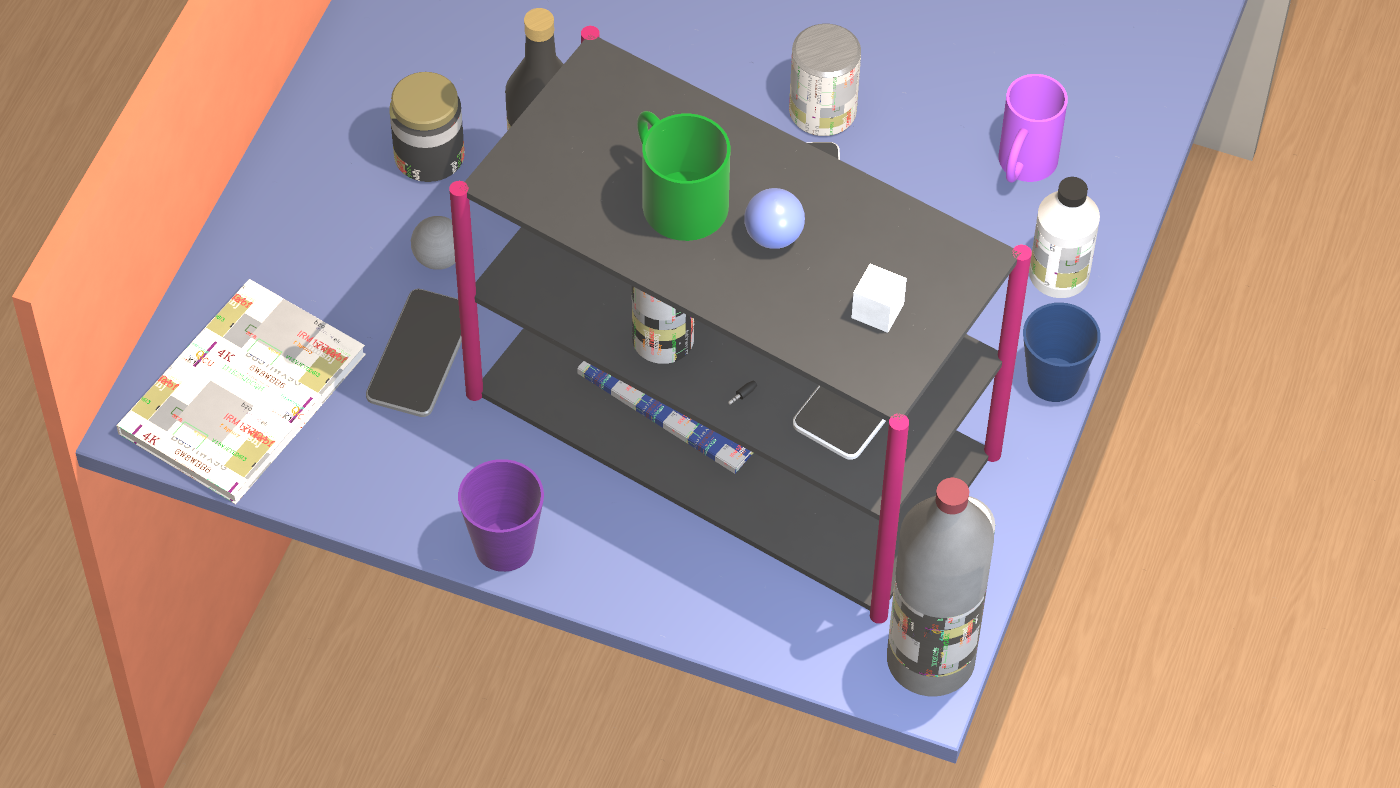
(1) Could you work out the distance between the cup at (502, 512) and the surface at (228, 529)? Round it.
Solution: approximately 0.7 m
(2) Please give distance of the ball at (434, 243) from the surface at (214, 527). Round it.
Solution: approximately 0.6 m
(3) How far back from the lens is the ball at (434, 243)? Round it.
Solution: approximately 3.7 m
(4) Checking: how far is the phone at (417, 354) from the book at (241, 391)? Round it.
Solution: approximately 0.2 m
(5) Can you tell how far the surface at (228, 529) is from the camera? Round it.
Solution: approximately 4.2 m
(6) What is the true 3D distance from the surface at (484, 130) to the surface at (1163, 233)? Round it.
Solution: approximately 1.2 m
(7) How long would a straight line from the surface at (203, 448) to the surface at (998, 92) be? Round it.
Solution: approximately 1.0 m
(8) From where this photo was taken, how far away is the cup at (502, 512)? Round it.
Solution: approximately 3.6 m
